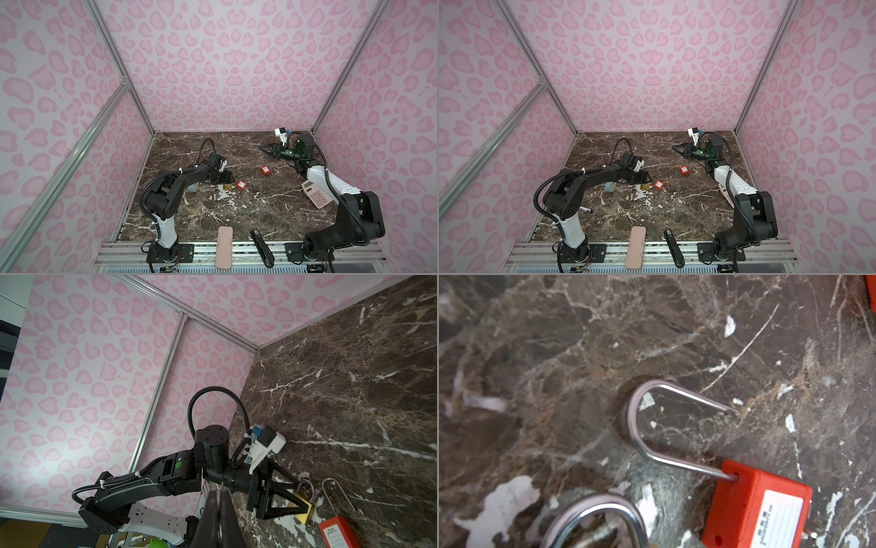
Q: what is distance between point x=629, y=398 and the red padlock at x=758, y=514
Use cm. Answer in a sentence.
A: That's roughly 7.3 cm.
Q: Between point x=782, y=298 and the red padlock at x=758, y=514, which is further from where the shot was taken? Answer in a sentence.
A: My answer is point x=782, y=298.
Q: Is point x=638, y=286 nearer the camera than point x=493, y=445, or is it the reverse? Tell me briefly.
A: Should be point x=493, y=445.
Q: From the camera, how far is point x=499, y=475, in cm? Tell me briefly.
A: Roughly 8.7 cm.
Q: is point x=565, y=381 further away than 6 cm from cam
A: Yes.
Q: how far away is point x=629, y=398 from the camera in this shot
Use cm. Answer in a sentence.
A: Its depth is about 11.0 cm.
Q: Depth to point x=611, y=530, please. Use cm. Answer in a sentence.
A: Its depth is about 11.2 cm.
